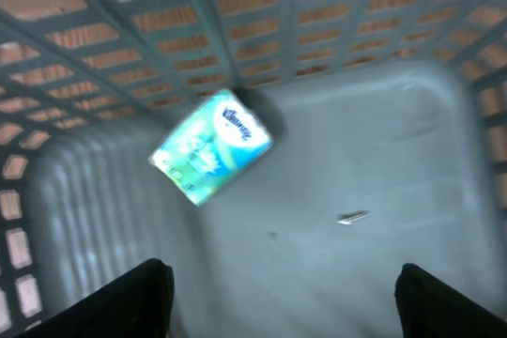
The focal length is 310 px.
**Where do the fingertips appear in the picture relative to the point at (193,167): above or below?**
Below

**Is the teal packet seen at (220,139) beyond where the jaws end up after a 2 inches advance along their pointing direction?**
Yes

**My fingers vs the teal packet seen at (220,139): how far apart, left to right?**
1.7 inches left

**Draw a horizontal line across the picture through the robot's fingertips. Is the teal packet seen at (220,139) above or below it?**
Above

